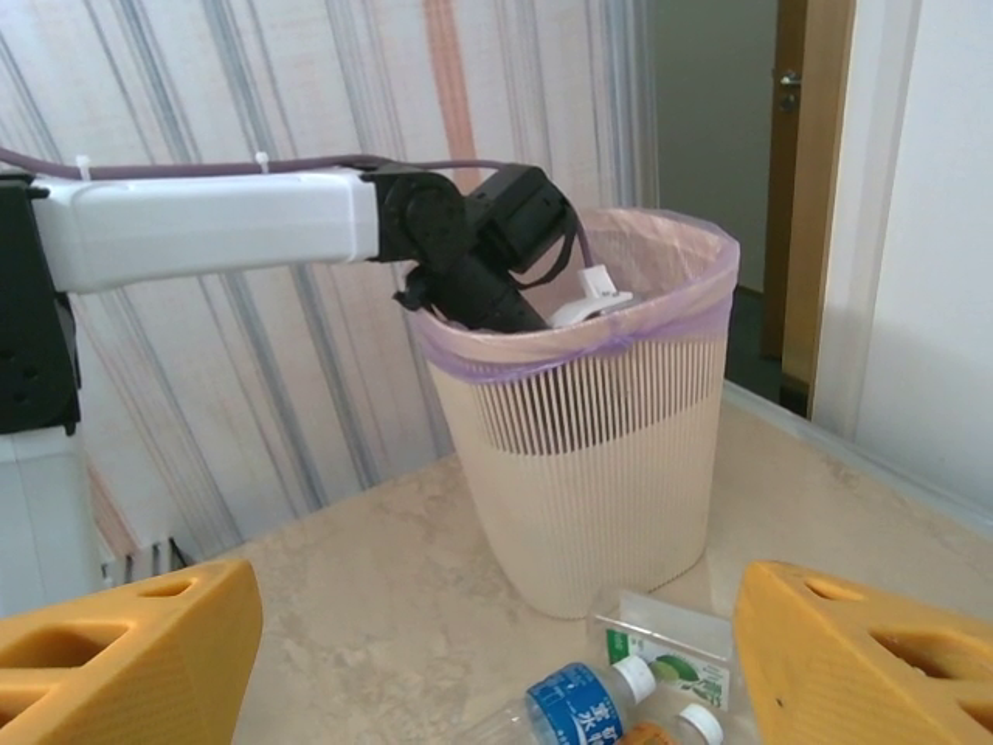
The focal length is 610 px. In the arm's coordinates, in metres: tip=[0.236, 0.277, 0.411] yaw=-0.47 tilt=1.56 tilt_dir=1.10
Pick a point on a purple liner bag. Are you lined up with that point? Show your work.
Purple liner bag: pixel (574, 348)
Going straight down, the gripper lands: below the picture
Offset right in the picture ≈ 0.034 m
Offset up in the picture ≈ 0.292 m
Picture right, in the arm's axes = (cos(yaw), sin(yaw)) = (cos(-0.47), sin(-0.47)) = (0.892, -0.453)
Picture up, in the arm's axes = (-sin(yaw), cos(yaw)) = (0.453, 0.892)
Move = offset right · picture right + offset up · picture up = 0.034 · (0.892, -0.453) + 0.292 · (0.453, 0.892) = (0.163, 0.245) m
New position = tip + move = (0.236, 0.277) + (0.163, 0.245) = (0.399, 0.522) m
Distance to move = √(0.163² + 0.245²) = 0.294 m
Lined up (within 0.02 m)? 0.294 ≥ 0.02, so no
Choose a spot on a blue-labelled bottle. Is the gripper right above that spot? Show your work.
Blue-labelled bottle: pixel (574, 706)
Going straight down, the gripper lands: below the picture
Offset right in the picture ≈ 0.005 m
Offset up in the picture ≈ 0.199 m
Picture right, in the arm's axes = (cos(yaw), sin(yaw)) = (cos(-0.47), sin(-0.47)) = (0.892, -0.453)
Picture up, in the arm's axes = (-sin(yaw), cos(yaw)) = (0.453, 0.892)
Move = offset right · picture right + offset up · picture up = 0.005 · (0.892, -0.453) + 0.199 · (0.453, 0.892) = (0.095, 0.175) m
New position = tip + move = (0.236, 0.277) + (0.095, 0.175) = (0.331, 0.452) m
Distance to move = √(0.095² + 0.175²) = 0.199 m
Lined up (within 0.02 m)? 0.199 ≥ 0.02, so no
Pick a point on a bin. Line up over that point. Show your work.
Bin: pixel (599, 466)
Going straight down, the gripper lands: below the picture
Offset right in the picture ≈ 0.046 m
Offset up in the picture ≈ 0.309 m
Picture right, in the arm's axes = (cos(yaw), sin(yaw)) = (cos(-0.47), sin(-0.47)) = (0.892, -0.453)
Picture up, in the arm's axes = (-sin(yaw), cos(yaw)) = (0.453, 0.892)
Move = offset right · picture right + offset up · picture up = 0.046 · (0.892, -0.453) + 0.309 · (0.453, 0.892) = (0.181, 0.255) m
New position = tip + move = (0.236, 0.277) + (0.181, 0.255) = (0.417, 0.532) m
Distance to move = √(0.181² + 0.255²) = 0.313 m
Lined up to begin with (within 0.02 m)? 0.313 ≥ 0.02, so no
